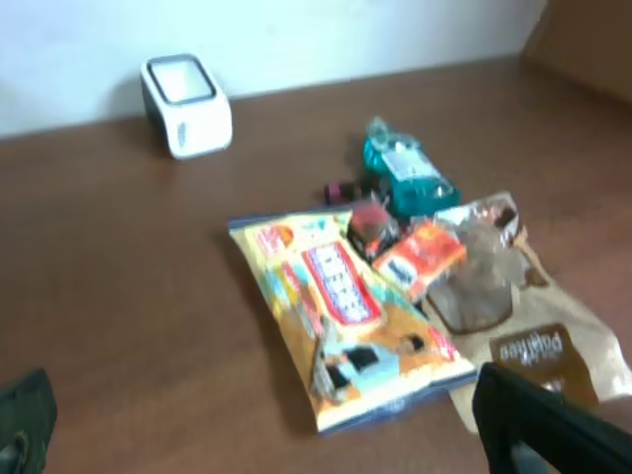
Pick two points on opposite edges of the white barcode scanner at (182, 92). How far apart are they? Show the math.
True span ≈ 13.8 cm
Endpoints: (173, 56), (200, 155)
Apparent span = √((200 − 173)² + (155 − 56)²) = 103 px
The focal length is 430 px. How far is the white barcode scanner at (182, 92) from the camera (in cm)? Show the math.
Distance from the camera = focal length × true span / apparent span = 430 × 13.8 / 103 = 57.6 cm
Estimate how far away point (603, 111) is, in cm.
76.8
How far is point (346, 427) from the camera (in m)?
0.306
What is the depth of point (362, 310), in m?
0.369
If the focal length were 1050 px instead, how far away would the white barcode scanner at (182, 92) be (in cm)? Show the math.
Distance from the camera = focal length × true span / apparent span = 1050 × 13.8 / 103 = 140.7 cm
